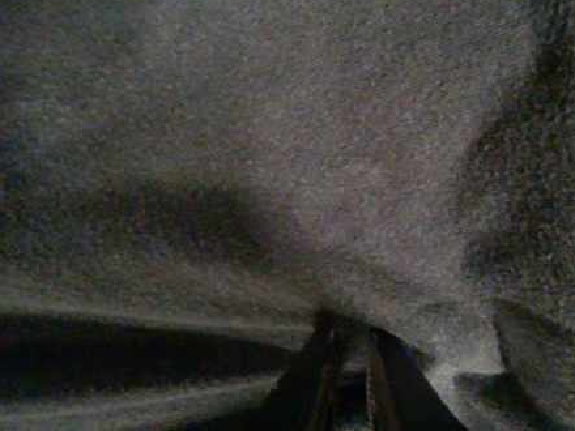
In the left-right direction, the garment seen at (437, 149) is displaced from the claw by 1.7 centimeters right.
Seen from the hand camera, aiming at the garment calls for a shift up.
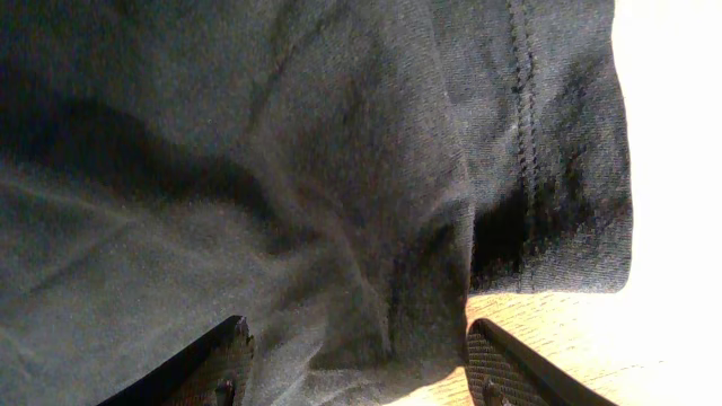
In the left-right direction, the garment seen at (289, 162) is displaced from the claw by 2.0 centimeters left.
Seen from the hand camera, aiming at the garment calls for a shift up.
